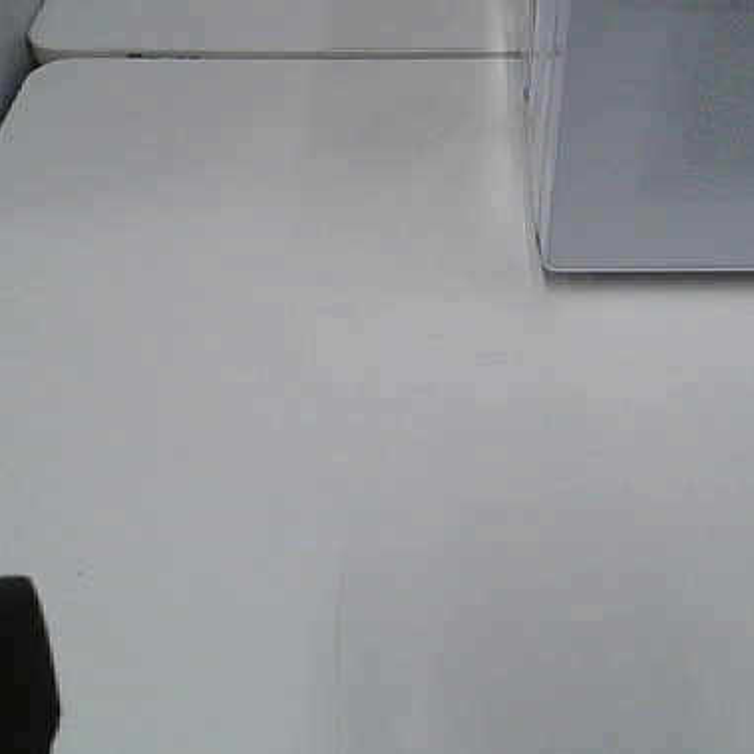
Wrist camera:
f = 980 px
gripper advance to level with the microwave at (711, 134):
375 mm
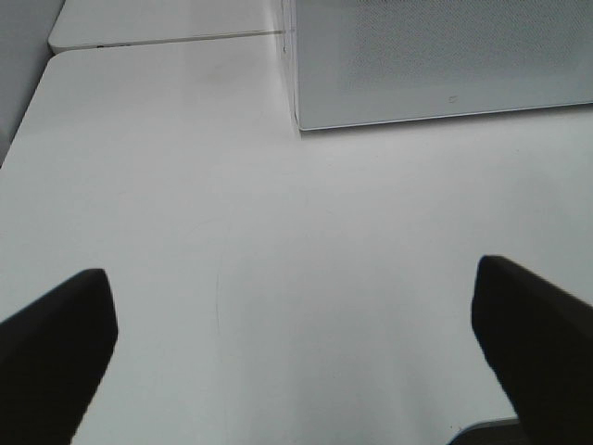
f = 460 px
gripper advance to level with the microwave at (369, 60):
372 mm
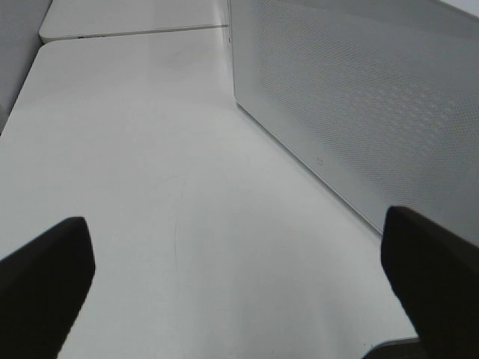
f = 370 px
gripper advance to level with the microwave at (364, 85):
210 mm
